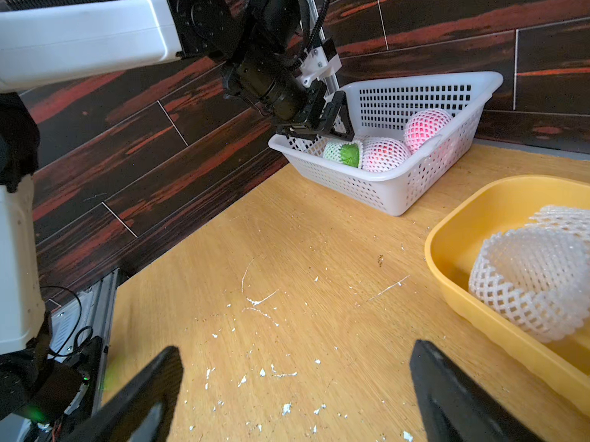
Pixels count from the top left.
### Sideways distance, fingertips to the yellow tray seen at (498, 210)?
Probably 23.4 cm to the right.

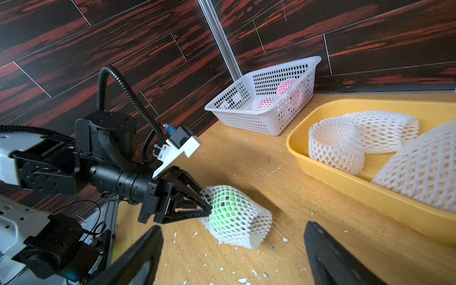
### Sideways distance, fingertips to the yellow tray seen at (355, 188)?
Probably 16.2 cm to the right.

